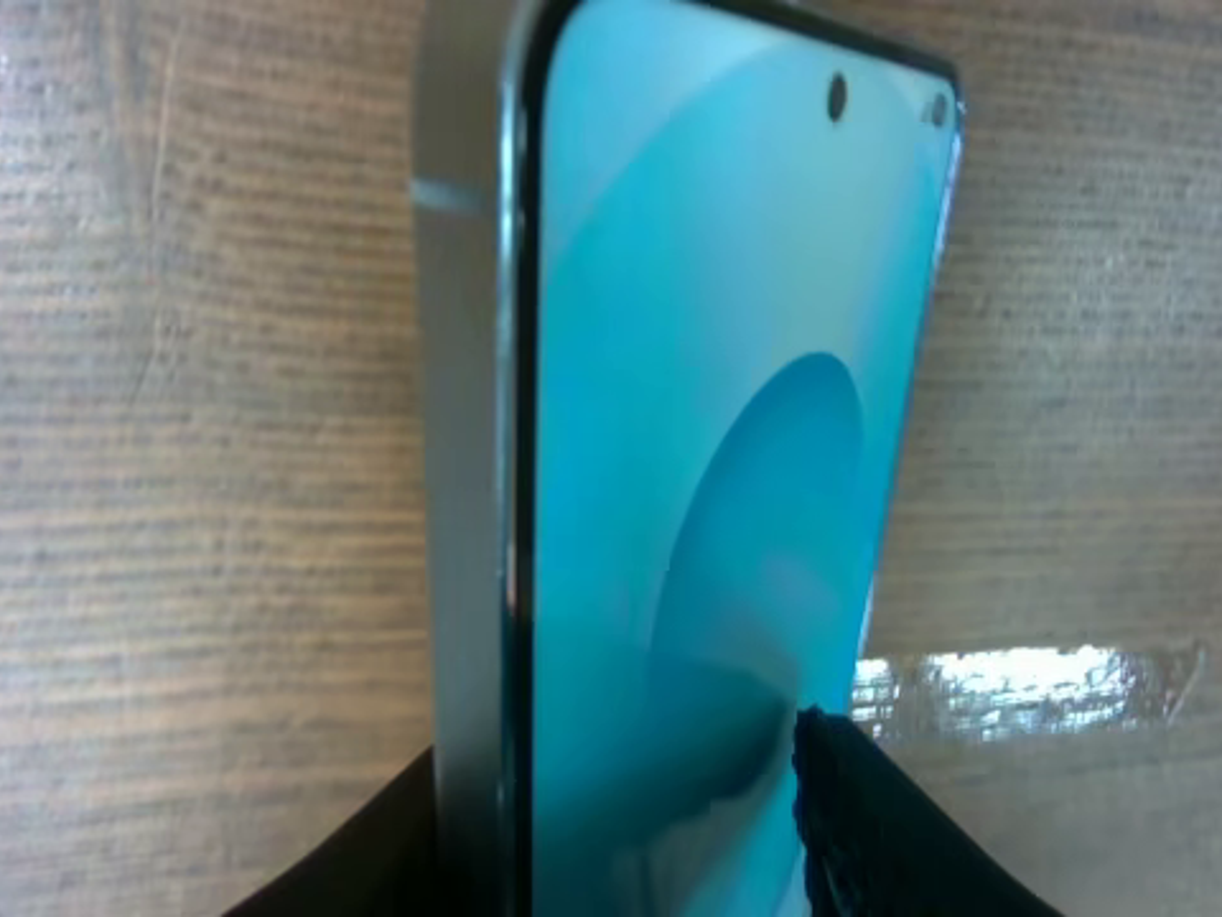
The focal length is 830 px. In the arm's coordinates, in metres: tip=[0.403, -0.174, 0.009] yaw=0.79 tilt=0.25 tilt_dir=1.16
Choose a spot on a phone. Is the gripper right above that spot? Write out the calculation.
Phone: pixel (688, 154)
Spot straight below the gripper: (662, 754)
Offset right in the picture ≈ 0.002 m
Offset up in the picture ≈ 0.065 m
Picture right, in the arm's axes = (cos(yaw), sin(yaw)) = (cos(0.79), sin(0.79)) = (0.704, 0.710)
Picture up, in the arm's axes = (-sin(yaw), cos(yaw)) = (-0.710, 0.704)
Move = offset right × picture right + offset up × picture up = 0.002 × (0.704, 0.710) + 0.065 × (-0.710, 0.704) = (-0.045, 0.047) m
Target = tip + move = (0.403, -0.174) + (-0.045, 0.047) = (0.358, -0.127) m
Length of the move = √((-0.045)² + 0.047²) = 0.065 m
Lined up (within 0.02 m)? 0.065 ≥ 0.02, so no
